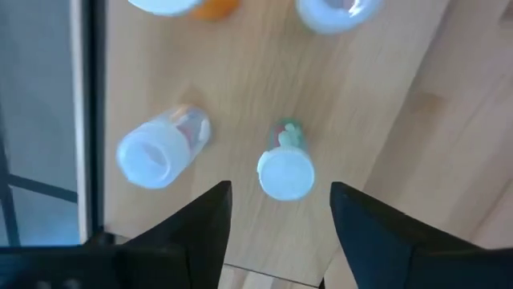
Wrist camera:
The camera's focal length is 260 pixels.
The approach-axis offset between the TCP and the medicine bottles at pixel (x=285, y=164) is 0.015 metres.
